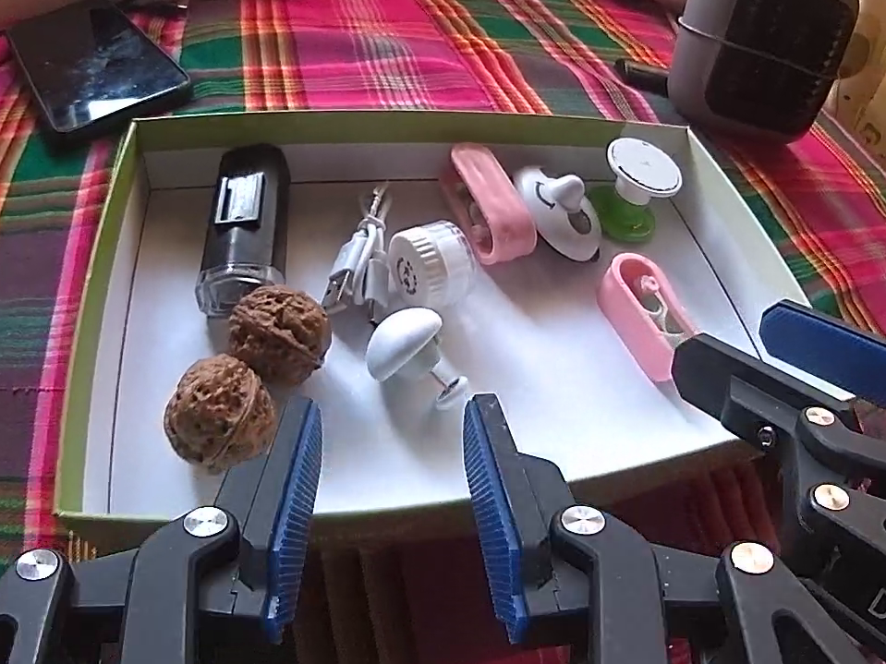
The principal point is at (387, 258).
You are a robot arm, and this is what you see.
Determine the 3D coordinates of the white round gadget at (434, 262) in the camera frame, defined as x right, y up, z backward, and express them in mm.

(14, 2, -175)

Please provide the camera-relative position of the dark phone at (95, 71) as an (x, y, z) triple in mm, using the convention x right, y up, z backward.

(-156, 104, -260)

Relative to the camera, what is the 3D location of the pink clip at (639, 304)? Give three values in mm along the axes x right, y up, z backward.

(87, -13, -185)

